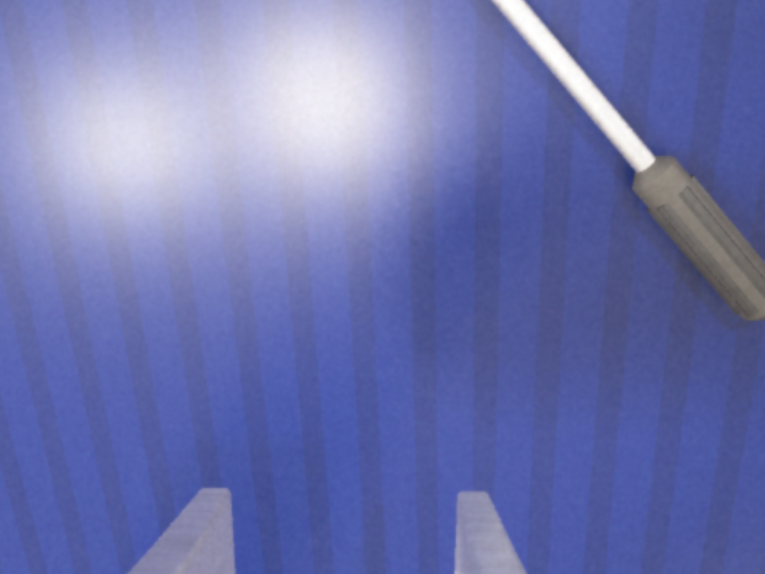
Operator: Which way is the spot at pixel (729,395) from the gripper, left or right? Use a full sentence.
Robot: Measured against the claw, the spot at pixel (729,395) lies right.
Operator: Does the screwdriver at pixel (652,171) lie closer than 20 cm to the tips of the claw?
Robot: Yes
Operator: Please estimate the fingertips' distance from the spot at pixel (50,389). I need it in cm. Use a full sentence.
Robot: From the fingertips, the distance to the spot at pixel (50,389) comes to 16.4 cm.
